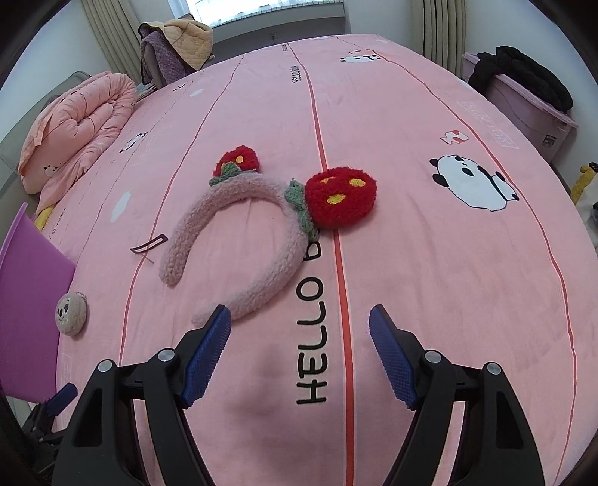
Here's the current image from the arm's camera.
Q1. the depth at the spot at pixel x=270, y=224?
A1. 0.225m

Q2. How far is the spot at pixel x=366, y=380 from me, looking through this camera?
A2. 0.144m

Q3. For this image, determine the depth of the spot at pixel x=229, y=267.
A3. 0.211m

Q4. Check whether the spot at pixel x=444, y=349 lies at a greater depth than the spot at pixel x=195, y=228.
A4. No

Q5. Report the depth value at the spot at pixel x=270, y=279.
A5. 0.171m

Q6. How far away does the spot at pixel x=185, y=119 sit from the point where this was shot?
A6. 0.479m

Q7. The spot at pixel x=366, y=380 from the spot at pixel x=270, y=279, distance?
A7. 0.104m

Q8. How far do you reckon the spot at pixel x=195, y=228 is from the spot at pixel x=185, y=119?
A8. 0.451m

